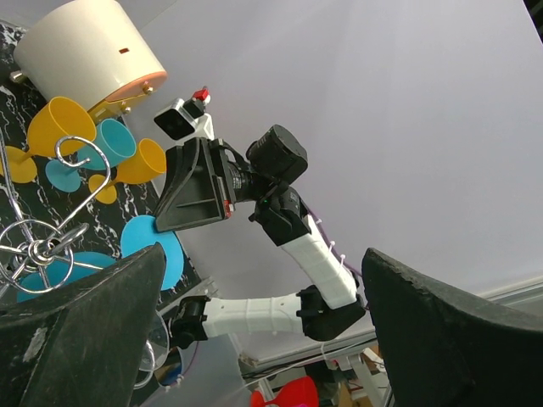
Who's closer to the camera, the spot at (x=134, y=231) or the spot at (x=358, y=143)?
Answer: the spot at (x=134, y=231)
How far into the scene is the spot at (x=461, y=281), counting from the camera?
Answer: 0.782 m
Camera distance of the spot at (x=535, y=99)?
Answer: 0.672 m
